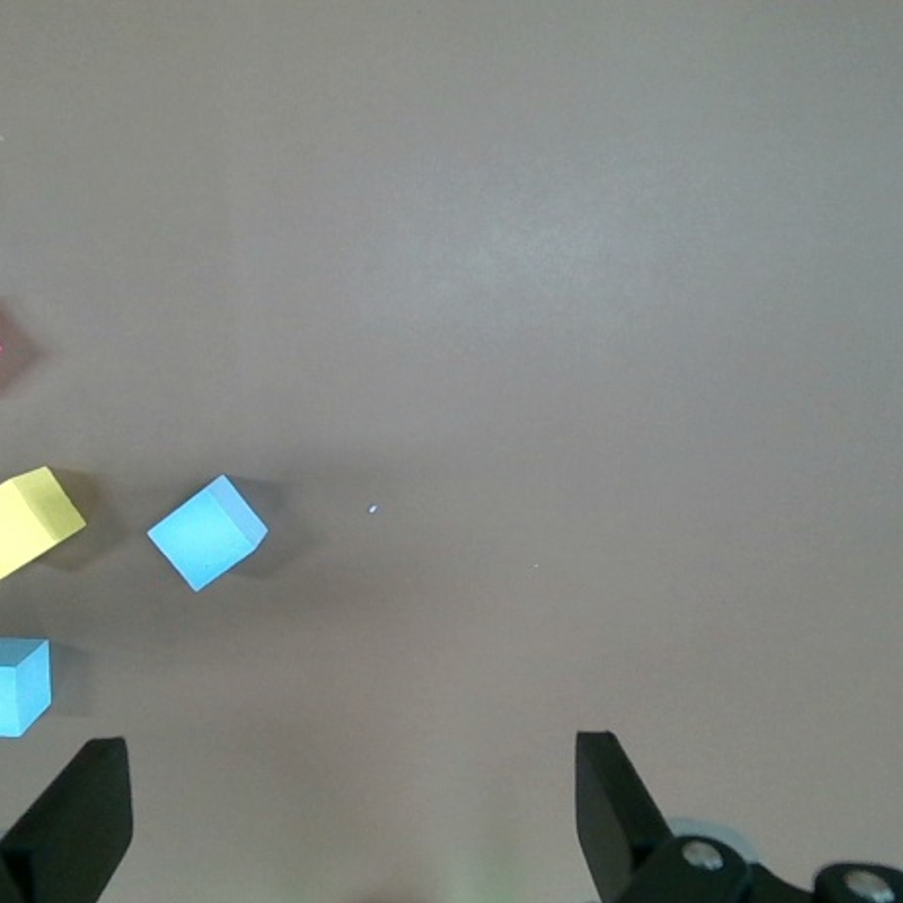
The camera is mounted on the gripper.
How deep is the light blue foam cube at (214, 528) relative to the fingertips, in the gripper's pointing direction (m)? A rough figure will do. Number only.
0.41

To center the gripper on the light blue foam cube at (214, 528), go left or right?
left

